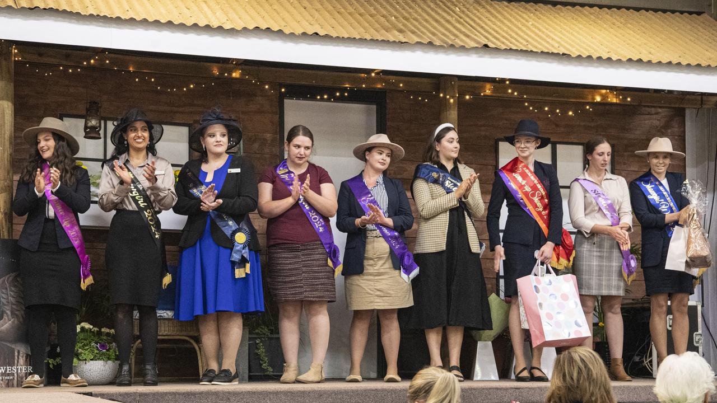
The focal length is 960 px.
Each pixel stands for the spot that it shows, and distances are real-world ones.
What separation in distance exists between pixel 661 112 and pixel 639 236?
1152 millimetres

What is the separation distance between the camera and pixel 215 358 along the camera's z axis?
5.85 meters

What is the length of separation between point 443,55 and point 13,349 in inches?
128

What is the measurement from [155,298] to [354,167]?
2.40 meters

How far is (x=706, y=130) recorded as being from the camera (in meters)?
8.28

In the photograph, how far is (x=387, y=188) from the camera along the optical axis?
6359 millimetres

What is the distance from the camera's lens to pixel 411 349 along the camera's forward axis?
23.6 feet

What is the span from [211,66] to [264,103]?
58 cm

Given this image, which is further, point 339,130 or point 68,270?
point 339,130

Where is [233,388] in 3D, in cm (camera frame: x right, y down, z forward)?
(-67, 101, 519)

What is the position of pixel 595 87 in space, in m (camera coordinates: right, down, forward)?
(1.91, -0.92, 7.72)

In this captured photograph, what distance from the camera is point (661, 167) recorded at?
22.3 feet

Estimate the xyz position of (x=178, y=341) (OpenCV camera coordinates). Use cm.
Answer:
(-129, 100, 686)

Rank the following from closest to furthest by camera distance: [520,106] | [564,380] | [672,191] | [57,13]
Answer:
[564,380], [57,13], [672,191], [520,106]

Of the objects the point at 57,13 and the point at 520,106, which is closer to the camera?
the point at 57,13

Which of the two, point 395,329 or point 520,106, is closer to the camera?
point 395,329

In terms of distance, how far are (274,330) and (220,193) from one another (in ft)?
4.24

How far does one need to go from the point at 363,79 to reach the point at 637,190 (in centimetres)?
216

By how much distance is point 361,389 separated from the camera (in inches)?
214

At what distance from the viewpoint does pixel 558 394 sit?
11.2 feet

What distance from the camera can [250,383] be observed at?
19.4 ft

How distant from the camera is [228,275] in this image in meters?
5.80

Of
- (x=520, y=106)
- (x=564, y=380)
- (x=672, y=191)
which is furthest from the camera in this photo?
(x=520, y=106)
